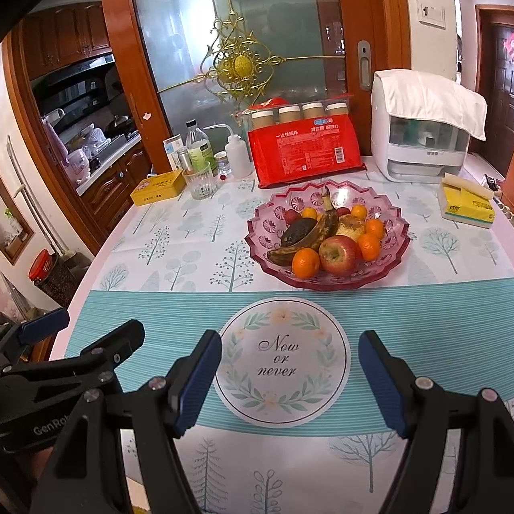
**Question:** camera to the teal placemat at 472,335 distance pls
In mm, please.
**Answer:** roughly 305 mm

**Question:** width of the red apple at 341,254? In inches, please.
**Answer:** roughly 2.5 in

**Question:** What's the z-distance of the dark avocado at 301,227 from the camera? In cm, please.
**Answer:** roughly 42.5 cm

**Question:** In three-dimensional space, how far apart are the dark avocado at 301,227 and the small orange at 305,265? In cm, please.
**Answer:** roughly 9.3 cm

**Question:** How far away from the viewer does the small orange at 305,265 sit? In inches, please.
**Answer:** roughly 14.2 in

